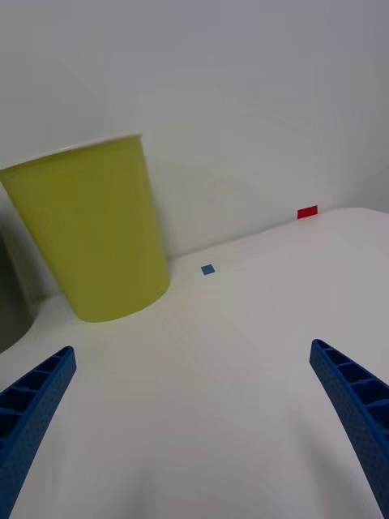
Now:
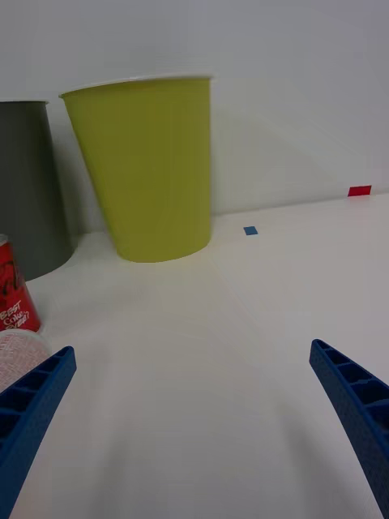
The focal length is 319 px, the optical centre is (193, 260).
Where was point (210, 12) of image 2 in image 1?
[133, 76]
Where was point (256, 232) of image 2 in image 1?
[213, 270]
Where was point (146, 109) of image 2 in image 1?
[79, 175]
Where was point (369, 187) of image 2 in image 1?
[315, 207]
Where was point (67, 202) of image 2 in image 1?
[23, 270]
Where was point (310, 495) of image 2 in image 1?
out of view
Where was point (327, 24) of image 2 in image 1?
[243, 73]
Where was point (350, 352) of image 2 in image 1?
[307, 384]
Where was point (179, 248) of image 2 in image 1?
[138, 300]
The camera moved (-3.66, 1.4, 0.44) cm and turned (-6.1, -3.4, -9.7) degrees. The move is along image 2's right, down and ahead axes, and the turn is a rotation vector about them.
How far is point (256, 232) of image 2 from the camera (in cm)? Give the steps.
In image 1: (213, 270)
Lens distortion: small
Corrected for the turn = (213, 270) rotated by (6.1, 3.4, 9.7) degrees = (233, 241)
Parallax in x = 233 - 256 = -23 px
Pixels from centre = 233 - 193 = 40 px
Depth = (focal length * move right - pixels from centre * move ahead) / parallax = (319 * (-3.66) - 40 * 0.44) / (-23) = (-1167.54 - 17.6) / (-23) = -1185.14 / (-23) = 51.5 cm
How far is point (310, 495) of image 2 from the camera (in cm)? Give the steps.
In image 1: out of view, so can't triangulate
Depth ~ 17.2 cm
